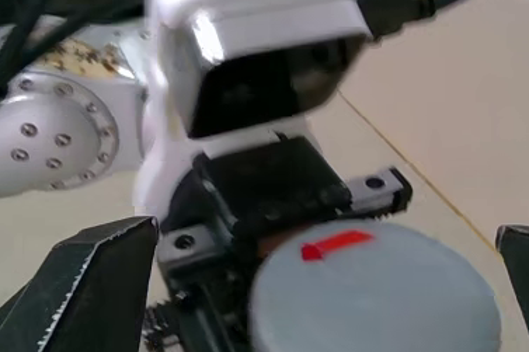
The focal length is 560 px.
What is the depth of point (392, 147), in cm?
49.0
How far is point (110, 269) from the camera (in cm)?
7.8
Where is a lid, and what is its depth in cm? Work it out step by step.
Location: (373, 310)
Edges: (251, 319), (498, 322)
Size in the image = √((498 - 251)² + (322 - 319)²) = 247 px
Actual size ≈ 4.4 cm
Distance = focal length × actual size / size in the image = 560 × 4.4 / 247 = 10.0 cm
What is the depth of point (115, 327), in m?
0.08
